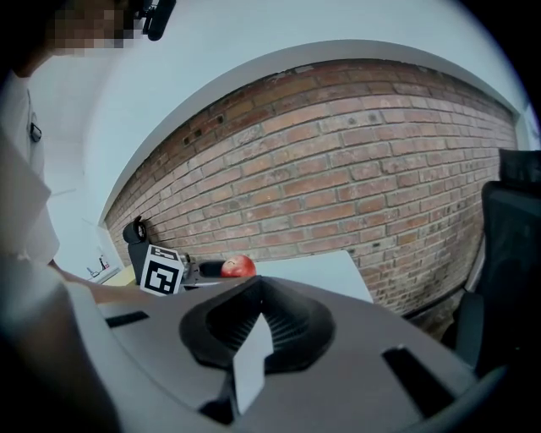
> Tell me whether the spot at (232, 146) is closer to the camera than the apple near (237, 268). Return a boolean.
false
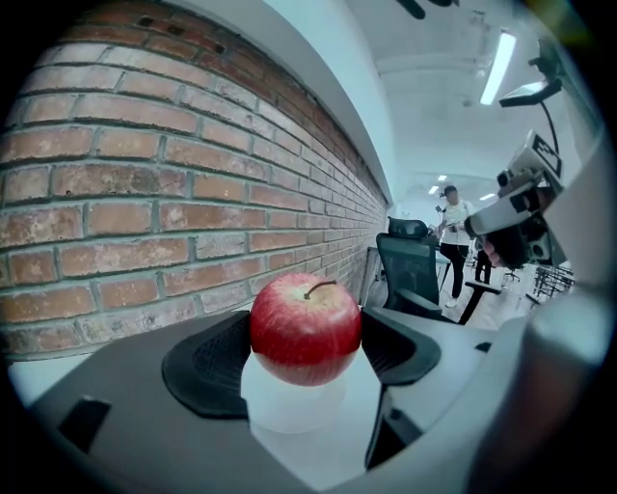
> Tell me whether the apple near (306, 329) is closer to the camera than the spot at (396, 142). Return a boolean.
true
